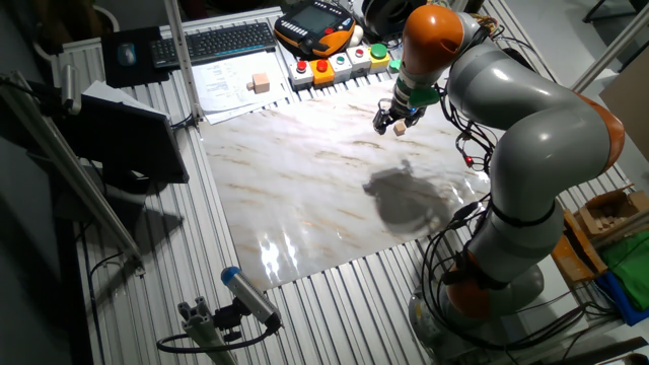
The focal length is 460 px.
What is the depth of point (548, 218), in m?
0.792
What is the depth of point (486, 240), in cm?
90.7
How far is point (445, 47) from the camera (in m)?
0.967
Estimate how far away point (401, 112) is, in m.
1.213
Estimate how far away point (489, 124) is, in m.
0.867
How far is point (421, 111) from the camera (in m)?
1.284
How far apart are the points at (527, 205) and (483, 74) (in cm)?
25.1
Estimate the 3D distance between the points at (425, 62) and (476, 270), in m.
0.454
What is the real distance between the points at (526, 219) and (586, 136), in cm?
16.7
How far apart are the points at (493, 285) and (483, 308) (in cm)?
6.7
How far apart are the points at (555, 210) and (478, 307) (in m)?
0.273
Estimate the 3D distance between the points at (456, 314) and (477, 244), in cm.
16.8
